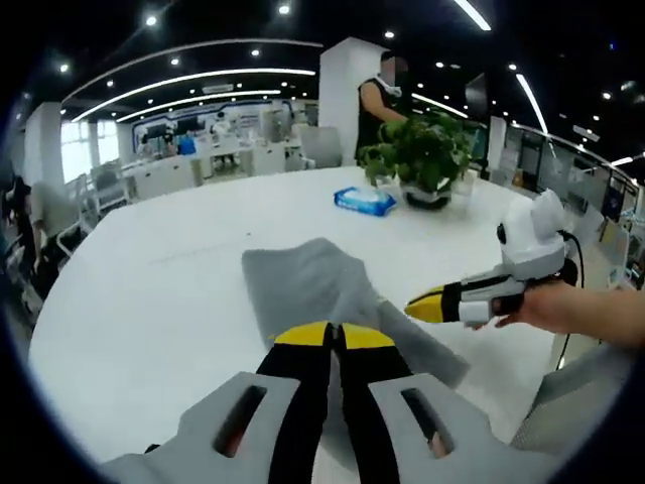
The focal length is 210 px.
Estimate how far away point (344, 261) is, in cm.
35.9
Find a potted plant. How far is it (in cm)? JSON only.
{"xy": [424, 150], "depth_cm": 54.5}
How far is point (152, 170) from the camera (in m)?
1.593
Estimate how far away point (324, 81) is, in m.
3.027
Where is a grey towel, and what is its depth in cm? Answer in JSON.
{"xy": [309, 282], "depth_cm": 30.9}
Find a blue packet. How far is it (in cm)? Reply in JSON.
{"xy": [370, 201], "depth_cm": 58.8}
